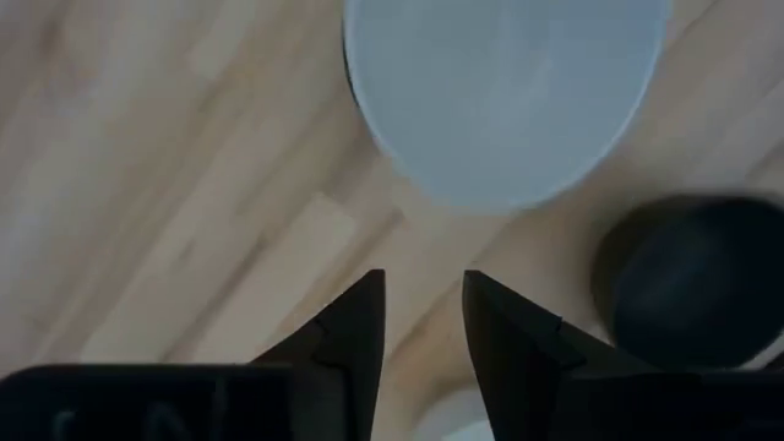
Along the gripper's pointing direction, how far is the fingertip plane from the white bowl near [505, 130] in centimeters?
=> Approx. 9.3 cm.
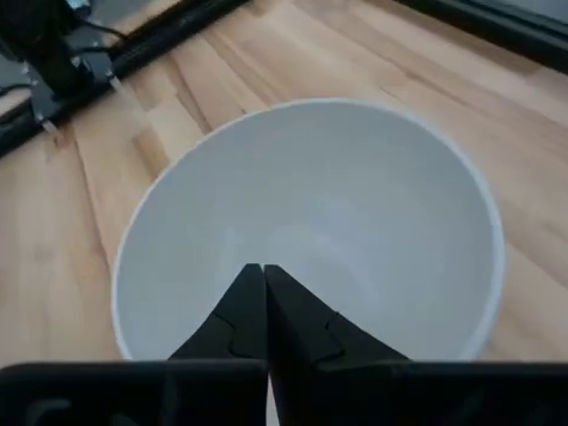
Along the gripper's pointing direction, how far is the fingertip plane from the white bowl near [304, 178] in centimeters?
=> Approx. 10.0 cm.
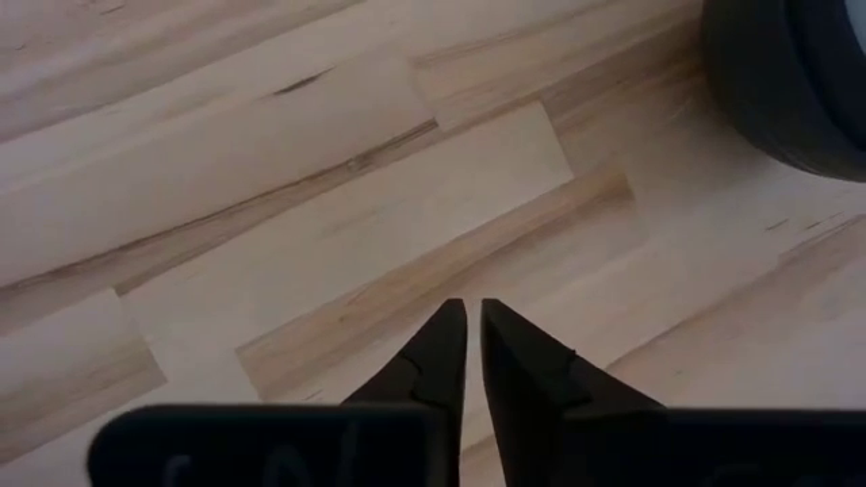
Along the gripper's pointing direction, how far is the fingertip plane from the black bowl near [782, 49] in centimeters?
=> Approx. 6.6 cm.
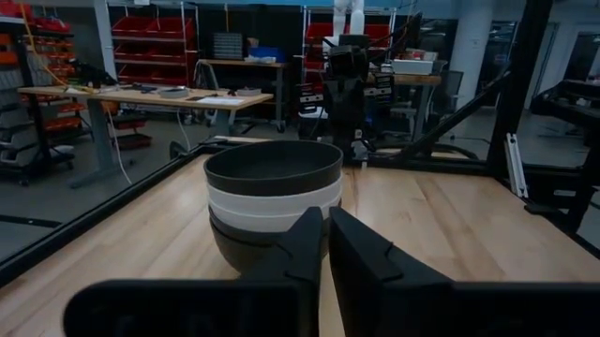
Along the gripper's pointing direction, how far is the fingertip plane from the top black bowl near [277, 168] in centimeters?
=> Approx. 27.9 cm.
